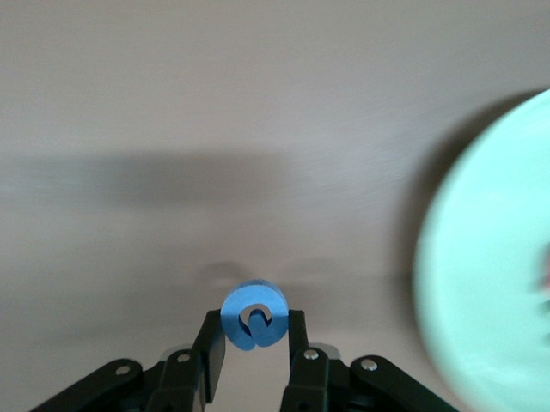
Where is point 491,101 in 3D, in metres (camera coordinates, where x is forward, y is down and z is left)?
(0.182, -0.059, -0.119)

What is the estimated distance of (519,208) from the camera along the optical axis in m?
0.185

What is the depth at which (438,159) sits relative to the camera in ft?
0.606

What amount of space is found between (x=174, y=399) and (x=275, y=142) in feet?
0.431

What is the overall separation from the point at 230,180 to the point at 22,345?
155 mm

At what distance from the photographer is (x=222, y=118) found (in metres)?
0.181

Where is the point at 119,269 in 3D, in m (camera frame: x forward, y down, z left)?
(0.188, 0.036, 0.090)

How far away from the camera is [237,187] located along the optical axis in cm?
18.5

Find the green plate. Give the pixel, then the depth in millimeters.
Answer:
[490, 258], 187 millimeters

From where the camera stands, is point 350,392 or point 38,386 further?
point 38,386

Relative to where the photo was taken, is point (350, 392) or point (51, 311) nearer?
point (350, 392)

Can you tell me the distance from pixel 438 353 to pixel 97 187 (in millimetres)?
209

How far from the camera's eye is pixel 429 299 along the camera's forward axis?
0.179m

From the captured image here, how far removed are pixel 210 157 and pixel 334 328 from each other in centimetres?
12.1

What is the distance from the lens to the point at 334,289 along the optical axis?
191 millimetres

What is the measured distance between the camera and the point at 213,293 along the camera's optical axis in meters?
0.190

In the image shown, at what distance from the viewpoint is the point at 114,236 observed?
186 mm

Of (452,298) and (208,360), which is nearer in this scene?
(208,360)
